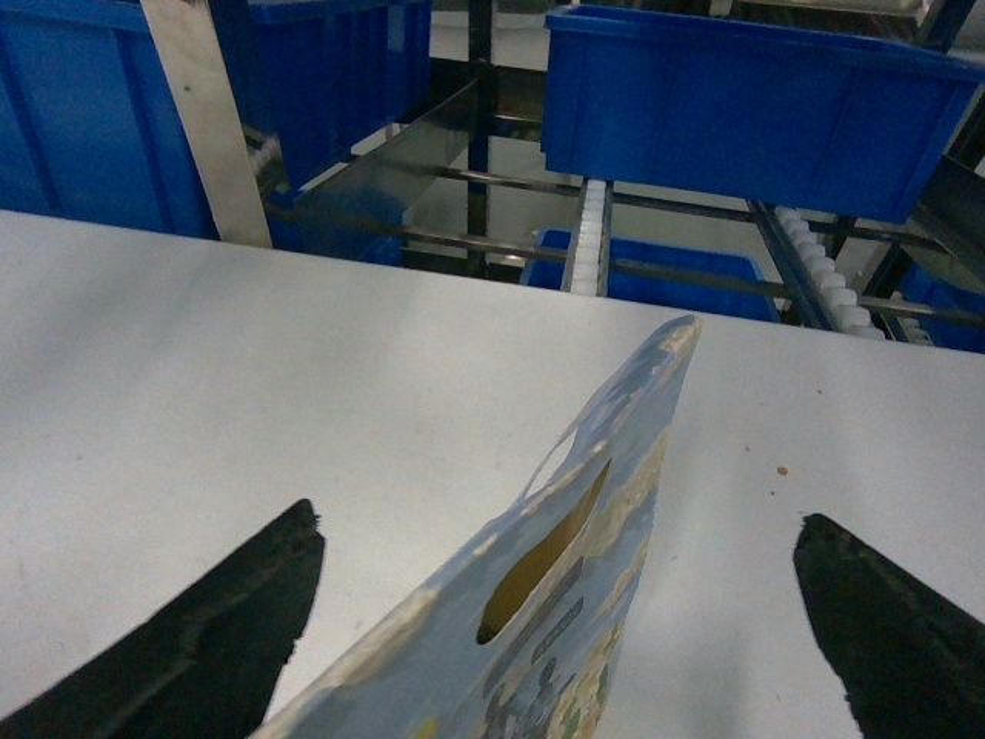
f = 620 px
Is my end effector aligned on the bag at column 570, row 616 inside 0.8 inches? No.
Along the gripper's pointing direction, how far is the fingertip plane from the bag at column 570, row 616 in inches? 0.9
